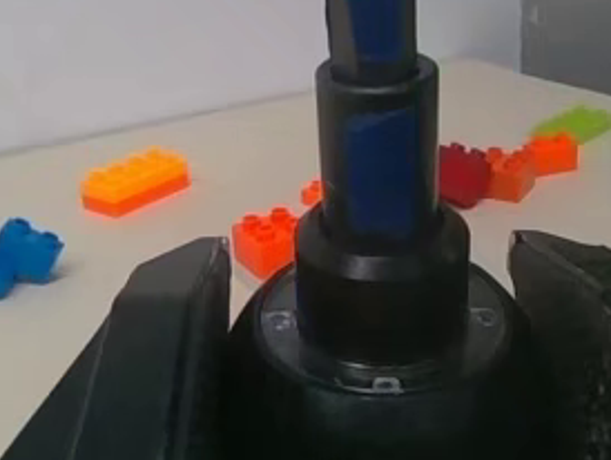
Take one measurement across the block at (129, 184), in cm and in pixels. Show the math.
Physical span ≈ 6.9 cm
Edges: (82, 202), (185, 164)
Apparent span = √((185 − 82)² + (202 − 164)²) = 110 px
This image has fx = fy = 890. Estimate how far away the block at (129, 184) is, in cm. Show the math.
Depth = focal length × physical span / apparent span = 890 × 6.9 / 110 = 55.8 cm
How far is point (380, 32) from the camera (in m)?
0.073
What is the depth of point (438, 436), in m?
0.076
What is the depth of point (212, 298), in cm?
8.4
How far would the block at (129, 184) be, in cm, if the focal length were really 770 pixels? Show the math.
Depth = focal length × physical span / apparent span = 770 × 6.9 / 110 = 48.3 cm
